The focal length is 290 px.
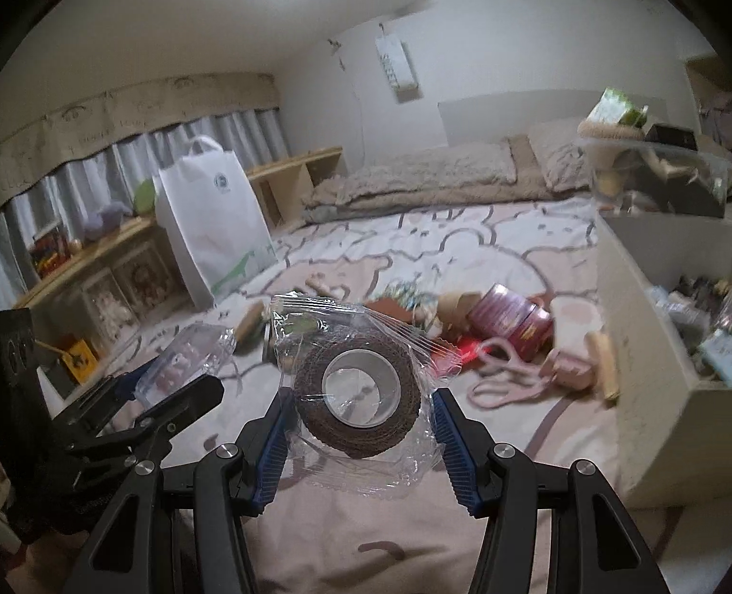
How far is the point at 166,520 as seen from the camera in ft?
0.15

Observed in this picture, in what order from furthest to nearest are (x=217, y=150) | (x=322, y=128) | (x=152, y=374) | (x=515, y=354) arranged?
(x=322, y=128), (x=217, y=150), (x=515, y=354), (x=152, y=374)

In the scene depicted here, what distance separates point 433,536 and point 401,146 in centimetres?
149.6

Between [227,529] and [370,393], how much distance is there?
0.221 feet

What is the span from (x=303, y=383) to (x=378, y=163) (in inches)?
44.42

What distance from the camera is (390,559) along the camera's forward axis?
0.423ft

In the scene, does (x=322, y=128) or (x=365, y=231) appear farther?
(x=322, y=128)

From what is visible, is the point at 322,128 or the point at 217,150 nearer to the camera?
the point at 217,150

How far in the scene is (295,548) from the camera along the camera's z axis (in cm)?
14.9

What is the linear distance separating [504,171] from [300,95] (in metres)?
1.22

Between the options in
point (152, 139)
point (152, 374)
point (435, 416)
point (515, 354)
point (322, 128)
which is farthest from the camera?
point (322, 128)

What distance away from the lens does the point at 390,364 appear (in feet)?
0.35

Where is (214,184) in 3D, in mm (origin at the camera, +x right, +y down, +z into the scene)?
(-370, -284, 620)

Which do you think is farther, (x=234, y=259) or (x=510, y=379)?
(x=234, y=259)

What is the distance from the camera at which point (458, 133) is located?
1.16 m

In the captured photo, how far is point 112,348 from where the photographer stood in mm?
576

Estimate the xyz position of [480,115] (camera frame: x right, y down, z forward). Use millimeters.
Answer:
(506, -820, 1062)

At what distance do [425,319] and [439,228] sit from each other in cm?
44.9

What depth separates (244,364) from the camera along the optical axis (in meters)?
0.41

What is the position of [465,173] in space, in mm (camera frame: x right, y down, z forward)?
(336, -425, 898)

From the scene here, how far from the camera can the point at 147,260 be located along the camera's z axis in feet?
2.39

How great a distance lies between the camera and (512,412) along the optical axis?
21.5 centimetres

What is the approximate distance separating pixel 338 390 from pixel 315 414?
0.45 inches
